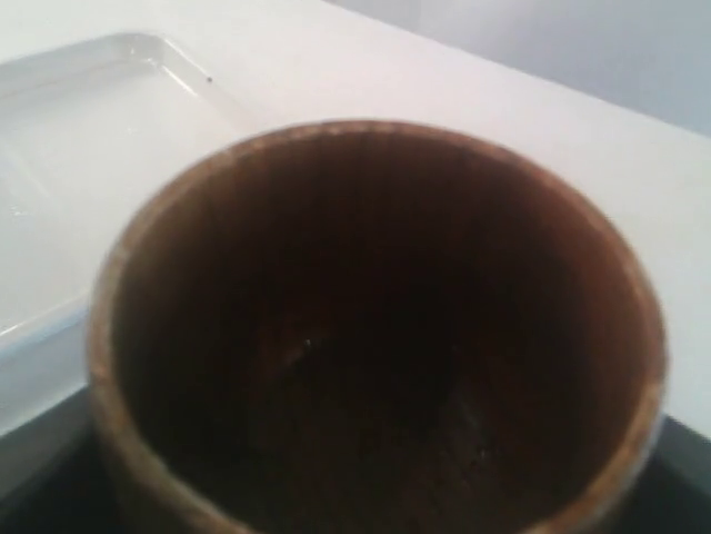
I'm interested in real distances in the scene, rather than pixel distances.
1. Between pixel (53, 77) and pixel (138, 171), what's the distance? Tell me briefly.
Roughly 10.4 cm.
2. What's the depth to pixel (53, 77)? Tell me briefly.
29.1 cm, roughly.
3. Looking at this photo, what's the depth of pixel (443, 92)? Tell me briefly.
29.3 cm from the camera.
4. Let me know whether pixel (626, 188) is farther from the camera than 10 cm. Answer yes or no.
Yes
